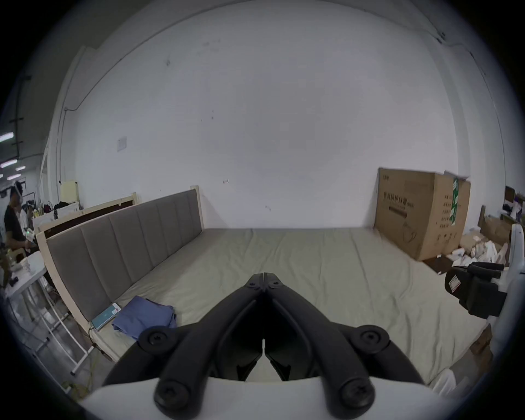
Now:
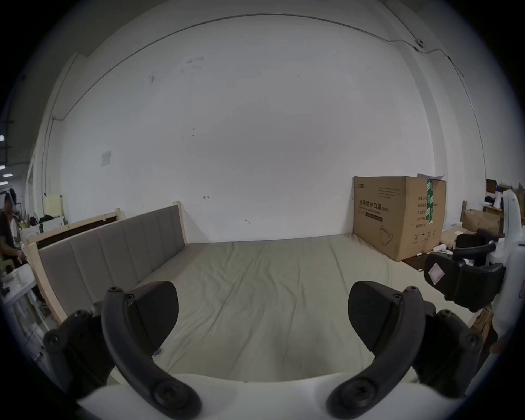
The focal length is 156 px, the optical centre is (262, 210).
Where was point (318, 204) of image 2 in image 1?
[341, 193]
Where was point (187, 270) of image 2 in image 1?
[204, 256]
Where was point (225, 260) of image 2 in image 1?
[244, 248]
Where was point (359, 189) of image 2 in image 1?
[384, 181]
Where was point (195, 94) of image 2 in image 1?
[214, 76]
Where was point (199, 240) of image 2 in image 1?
[217, 225]
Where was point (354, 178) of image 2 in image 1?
[380, 169]
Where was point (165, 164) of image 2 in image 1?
[183, 147]
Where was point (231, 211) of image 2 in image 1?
[251, 196]
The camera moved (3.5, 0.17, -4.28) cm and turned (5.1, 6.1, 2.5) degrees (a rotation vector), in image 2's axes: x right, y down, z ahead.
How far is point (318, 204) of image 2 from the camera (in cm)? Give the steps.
In image 1: (341, 193)
Lens distortion: too large to triangulate
Estimated depth ≈ 123.1 cm
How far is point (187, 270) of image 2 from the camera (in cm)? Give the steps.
In image 1: (204, 256)
Lens distortion: too large to triangulate
Estimated depth ≈ 81.3 cm
